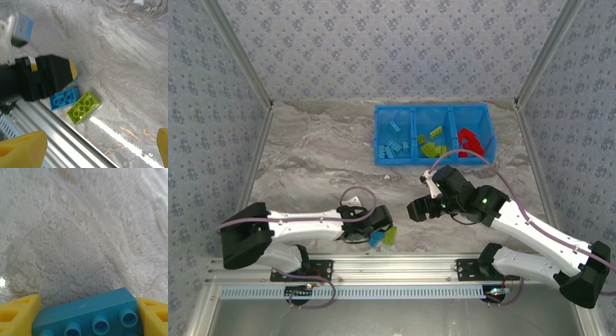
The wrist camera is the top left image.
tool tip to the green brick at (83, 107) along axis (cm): 16
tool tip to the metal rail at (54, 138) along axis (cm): 16
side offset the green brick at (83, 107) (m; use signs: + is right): -0.03
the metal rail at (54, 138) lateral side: left
